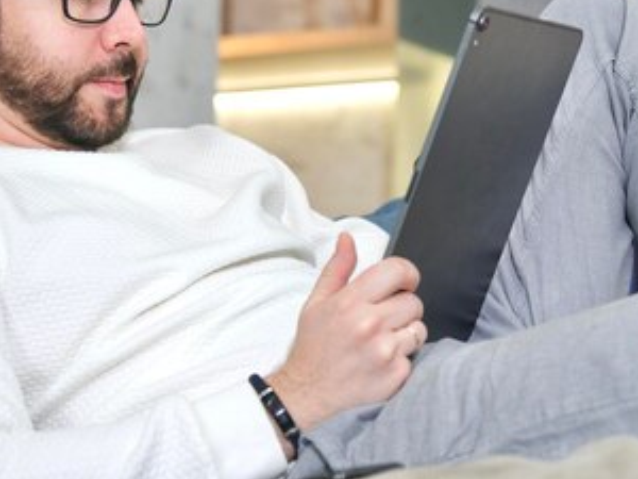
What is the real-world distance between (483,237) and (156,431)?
429mm

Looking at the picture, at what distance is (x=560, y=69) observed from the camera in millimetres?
1454

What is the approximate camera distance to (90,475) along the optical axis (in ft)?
3.79

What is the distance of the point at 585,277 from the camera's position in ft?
5.22

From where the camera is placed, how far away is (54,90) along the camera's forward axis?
1.59 m

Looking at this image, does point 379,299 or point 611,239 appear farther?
point 611,239

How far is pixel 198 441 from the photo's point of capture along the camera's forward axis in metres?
1.18

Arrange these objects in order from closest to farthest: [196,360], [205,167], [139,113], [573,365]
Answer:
[573,365] → [196,360] → [205,167] → [139,113]

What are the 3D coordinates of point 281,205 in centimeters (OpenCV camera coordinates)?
(-4, -4, 175)

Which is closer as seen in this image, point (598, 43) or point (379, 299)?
point (379, 299)

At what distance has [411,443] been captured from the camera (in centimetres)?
124

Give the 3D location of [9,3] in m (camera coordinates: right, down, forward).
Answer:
(-0.31, -0.24, 1.60)

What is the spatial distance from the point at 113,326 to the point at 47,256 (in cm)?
9

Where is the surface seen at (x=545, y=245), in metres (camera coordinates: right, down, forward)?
(0.23, 0.01, 1.60)

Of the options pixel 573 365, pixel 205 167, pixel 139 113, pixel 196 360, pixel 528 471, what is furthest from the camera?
pixel 139 113

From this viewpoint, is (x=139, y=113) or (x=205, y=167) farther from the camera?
(x=139, y=113)

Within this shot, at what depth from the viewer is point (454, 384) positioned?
4.08 ft

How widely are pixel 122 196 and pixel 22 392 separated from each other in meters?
0.27

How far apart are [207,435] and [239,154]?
2.12 ft

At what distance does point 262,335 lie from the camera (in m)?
1.44

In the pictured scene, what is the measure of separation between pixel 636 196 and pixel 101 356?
0.56 metres

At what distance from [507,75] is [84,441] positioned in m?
0.48

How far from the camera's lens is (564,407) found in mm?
1158
